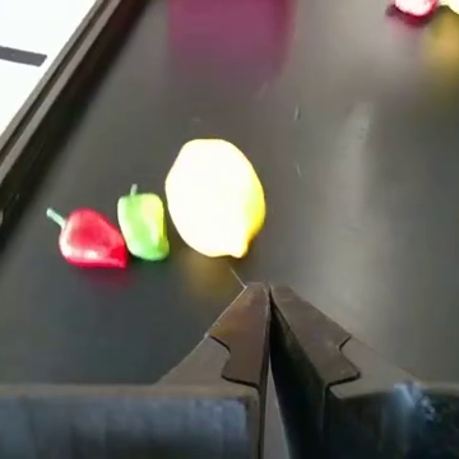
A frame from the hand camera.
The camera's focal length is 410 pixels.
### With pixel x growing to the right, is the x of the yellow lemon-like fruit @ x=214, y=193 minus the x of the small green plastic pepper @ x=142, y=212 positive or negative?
Positive

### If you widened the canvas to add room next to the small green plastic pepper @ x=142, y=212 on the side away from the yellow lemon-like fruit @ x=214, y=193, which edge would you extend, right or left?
Left

